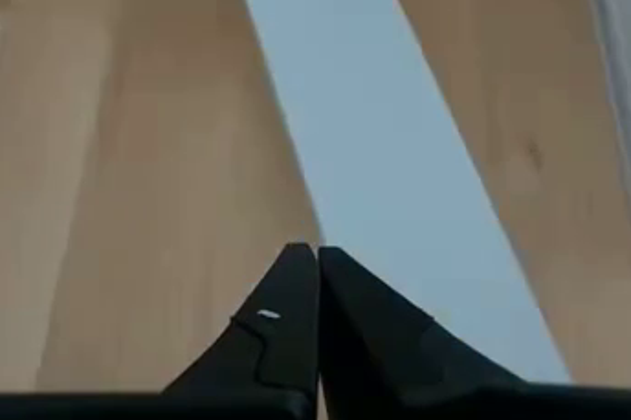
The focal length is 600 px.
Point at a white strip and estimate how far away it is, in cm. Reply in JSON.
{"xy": [395, 186], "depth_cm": 19.1}
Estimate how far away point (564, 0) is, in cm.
22.1
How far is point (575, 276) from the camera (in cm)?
17.5
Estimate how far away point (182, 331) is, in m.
0.175
